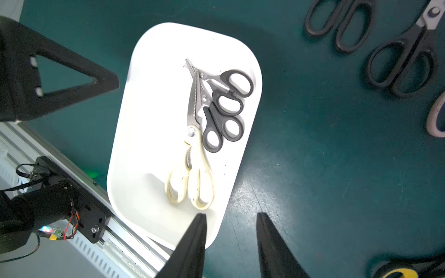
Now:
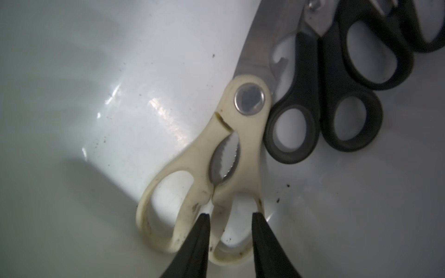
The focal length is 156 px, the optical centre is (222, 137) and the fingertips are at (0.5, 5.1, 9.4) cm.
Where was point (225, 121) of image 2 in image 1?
[187, 142]
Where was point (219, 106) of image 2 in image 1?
[184, 138]
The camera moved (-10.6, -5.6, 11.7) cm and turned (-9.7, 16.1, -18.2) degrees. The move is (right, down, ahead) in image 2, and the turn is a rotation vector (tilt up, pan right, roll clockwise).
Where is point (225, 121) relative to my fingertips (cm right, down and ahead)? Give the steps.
Same point in image 1: (187, 142)
Lens distortion: small
Corrected for the turn = (187, 142) rotated by (9.7, -16.1, 18.2) degrees = (141, 94)
Shift in x = 141 - 225 = -84 px
Pixels from centre = 141 - 222 = -81 px
Depth = (focal length × move right - pixels from centre × move ahead) / shift = (156 × (-10.6) - (-81) × 11.7) / (-84) = (-1653.6 - (-947.7)) / (-84) = -705.9 / (-84) = 8.4 cm
Right of the camera = (x - centre x) × depth / focal length = (225 - 222) × 8.4 / 156 = 0.2 cm
Down from the camera = (y - centre y) × depth / focal length = (121 - 137) × 8.4 / 156 = -0.9 cm
From the fingertips = (right, down, depth) - fingertips = (0.2, -0.9, 8.4) - (0.5, 5.1, 9.4) = (-0.3, -6.0, -1.0) cm
Would the fingertips close on that exact spot? no
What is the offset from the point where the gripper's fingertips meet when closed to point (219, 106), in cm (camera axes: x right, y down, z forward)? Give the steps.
Same point in image 1: (184, 138)
Lens distortion: small
Corrected for the turn = (184, 138) rotated by (9.7, -16.1, 18.2) degrees = (138, 89)
Shift in x = 138 - 219 = -81 px
Pixels from centre = 138 - 222 = -84 px
Depth = (focal length × move right - pixels from centre × move ahead) / shift = (156 × (-10.6) - (-84) × 11.7) / (-81) = (-1653.6 - (-982.8)) / (-81) = -670.8 / (-81) = 8.3 cm
Right of the camera = (x - centre x) × depth / focal length = (219 - 222) × 8.3 / 156 = -0.2 cm
Down from the camera = (y - centre y) × depth / focal length = (106 - 137) × 8.3 / 156 = -1.6 cm
From the fingertips = (right, down, depth) - fingertips = (-0.2, -1.6, 8.3) - (0.5, 5.1, 9.4) = (-0.7, -6.7, -1.1) cm
Would the fingertips close on that exact spot? no
